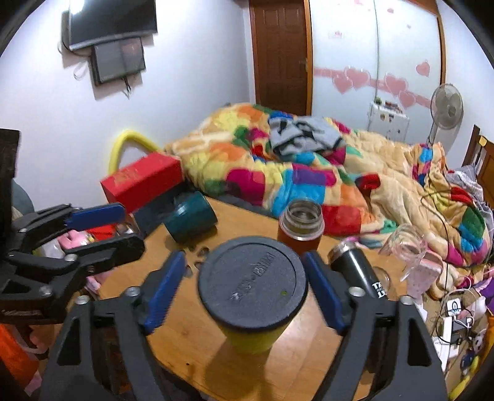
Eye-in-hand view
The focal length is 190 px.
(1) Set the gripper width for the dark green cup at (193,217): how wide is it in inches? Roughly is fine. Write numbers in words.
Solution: four inches
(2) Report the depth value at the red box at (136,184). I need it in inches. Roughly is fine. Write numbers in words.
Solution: twenty-one inches
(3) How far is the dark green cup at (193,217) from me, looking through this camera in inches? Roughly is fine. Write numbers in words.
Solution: thirteen inches
